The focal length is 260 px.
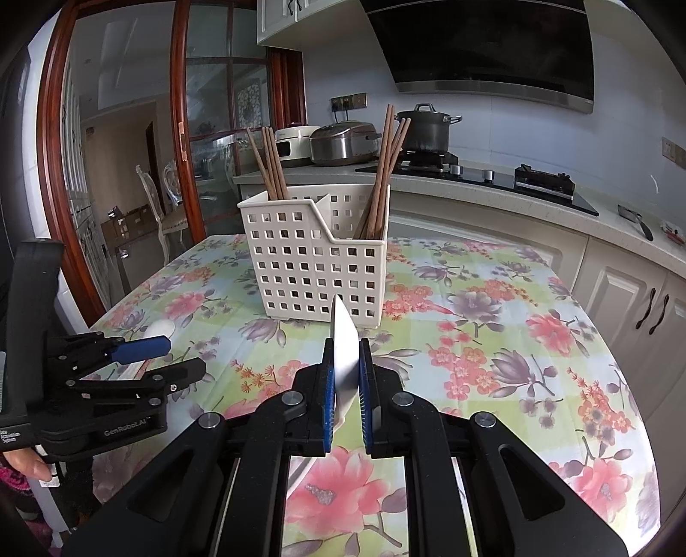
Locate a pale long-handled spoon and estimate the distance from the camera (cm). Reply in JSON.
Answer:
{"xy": [344, 343], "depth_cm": 11.8}

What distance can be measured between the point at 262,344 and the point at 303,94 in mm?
1737

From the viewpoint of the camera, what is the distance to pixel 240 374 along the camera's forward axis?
0.246 metres

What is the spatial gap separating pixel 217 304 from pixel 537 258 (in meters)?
0.601

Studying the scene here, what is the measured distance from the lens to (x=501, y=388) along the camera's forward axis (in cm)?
20.7

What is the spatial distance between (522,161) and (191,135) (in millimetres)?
1657

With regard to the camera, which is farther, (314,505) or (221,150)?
(221,150)

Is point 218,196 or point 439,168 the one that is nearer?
point 439,168

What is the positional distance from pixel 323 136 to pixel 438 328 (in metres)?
1.062

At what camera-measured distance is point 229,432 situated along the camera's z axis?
0.067m

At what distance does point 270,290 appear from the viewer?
11.88 inches

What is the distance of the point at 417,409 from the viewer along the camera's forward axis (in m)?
0.074

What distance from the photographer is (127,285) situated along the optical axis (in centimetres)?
205.3

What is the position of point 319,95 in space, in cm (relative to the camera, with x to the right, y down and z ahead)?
(-15.8, -118.5, 136.4)

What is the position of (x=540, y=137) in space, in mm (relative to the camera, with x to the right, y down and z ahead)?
(832, -619, 765)

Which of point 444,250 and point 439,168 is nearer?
point 444,250

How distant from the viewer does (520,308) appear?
1.015ft

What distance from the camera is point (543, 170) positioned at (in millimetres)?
828
